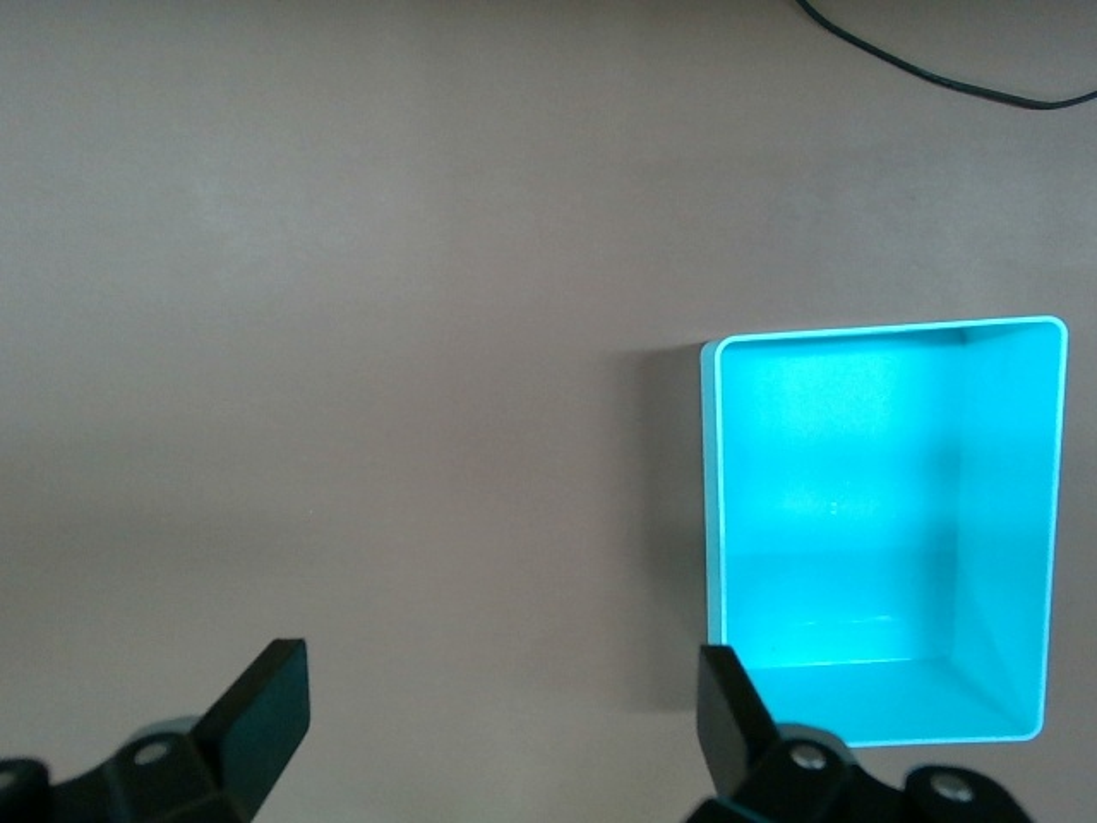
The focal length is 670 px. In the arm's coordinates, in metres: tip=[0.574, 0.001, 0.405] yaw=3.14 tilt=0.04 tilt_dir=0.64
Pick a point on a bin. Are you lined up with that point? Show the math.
Bin: pixel (712, 515)
Spot straight below the gripper: (551, 417)
Error right in the image ~ 0.126 m
Error up in the image ~ -0.072 m
Image right, in the arm's axes = (cos(yaw), sin(yaw)) = (cos(3.14), sin(3.14)) = (-1.000, 0.002)
Image up, in the arm's axes = (-sin(yaw), cos(yaw)) = (-0.002, -1.000)
Move = error right * image right + error up * image up = 0.126 * (-1.000, 0.002) + (-0.072) * (-0.002, -1.000) = (-0.126, 0.072) m
Goal = tip + move = (0.574, 0.001) + (-0.126, 0.072) = (0.448, 0.073) m
Length of the move = sqrt((-0.126)**2 + 0.072**2) = 0.145 m
Lined up (within 0.02 m)? 0.145 >= 0.02, so no
